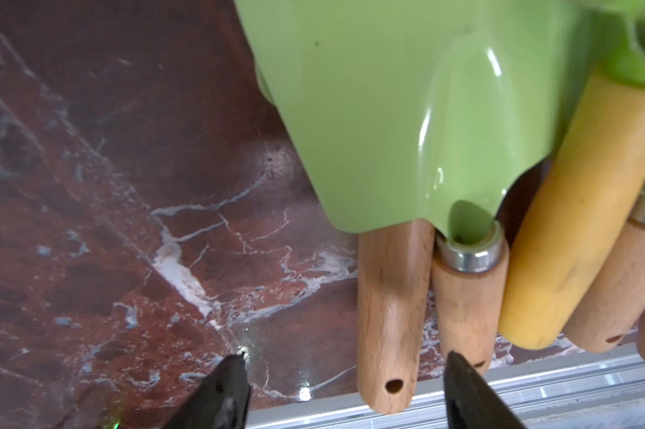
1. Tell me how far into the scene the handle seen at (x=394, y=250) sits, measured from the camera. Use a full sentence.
The camera is separated from the handle seen at (x=394, y=250) by 7.9 centimeters.
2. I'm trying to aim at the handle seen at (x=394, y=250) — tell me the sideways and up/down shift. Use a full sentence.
Aligning the claw with the handle seen at (x=394, y=250) in the gripper's own frame takes 1.3 centimeters right and 4.1 centimeters up.
